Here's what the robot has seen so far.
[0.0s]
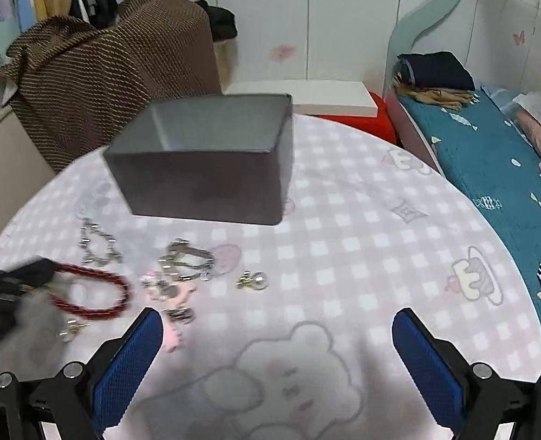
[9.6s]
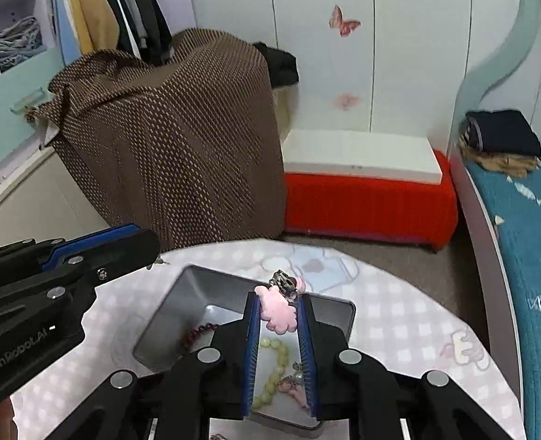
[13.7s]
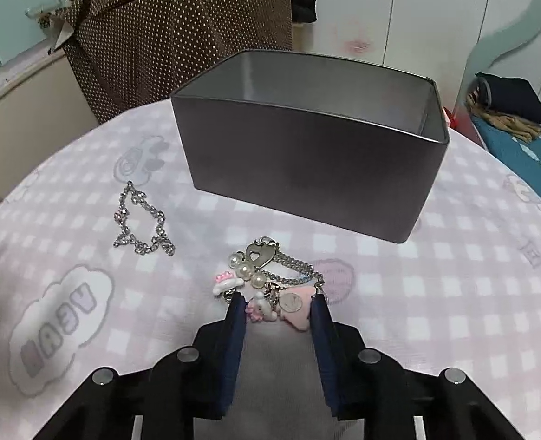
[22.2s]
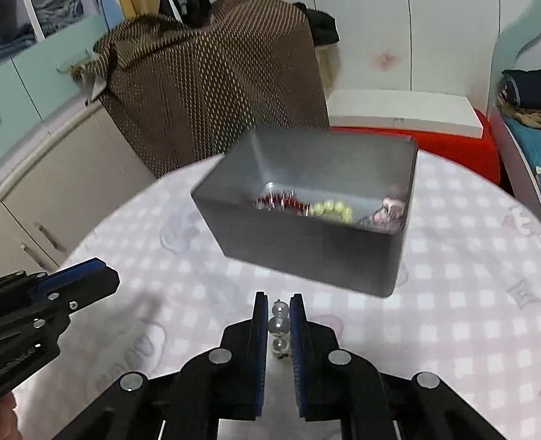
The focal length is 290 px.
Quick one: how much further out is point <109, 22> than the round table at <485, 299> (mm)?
534 millimetres.
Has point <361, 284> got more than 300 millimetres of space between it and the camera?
No.
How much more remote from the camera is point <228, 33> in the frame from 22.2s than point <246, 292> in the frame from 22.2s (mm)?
332 millimetres.
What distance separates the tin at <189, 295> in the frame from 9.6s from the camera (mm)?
239 millimetres.
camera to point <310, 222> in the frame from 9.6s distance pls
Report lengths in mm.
1155 millimetres.
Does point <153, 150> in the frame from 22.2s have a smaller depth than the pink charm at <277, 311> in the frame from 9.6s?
No.
